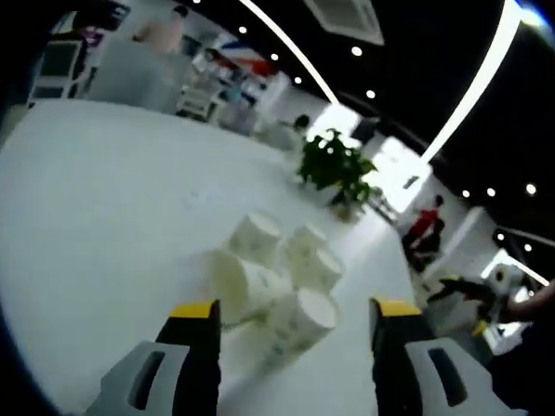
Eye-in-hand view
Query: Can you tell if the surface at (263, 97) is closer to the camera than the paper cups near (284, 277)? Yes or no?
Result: no
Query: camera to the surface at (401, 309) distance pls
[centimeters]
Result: 7.9
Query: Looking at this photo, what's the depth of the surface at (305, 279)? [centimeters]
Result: 24.1
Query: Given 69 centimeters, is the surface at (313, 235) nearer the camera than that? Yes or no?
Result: yes
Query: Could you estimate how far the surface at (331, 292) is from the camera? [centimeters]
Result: 34.6
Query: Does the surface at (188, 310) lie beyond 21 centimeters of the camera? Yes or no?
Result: no
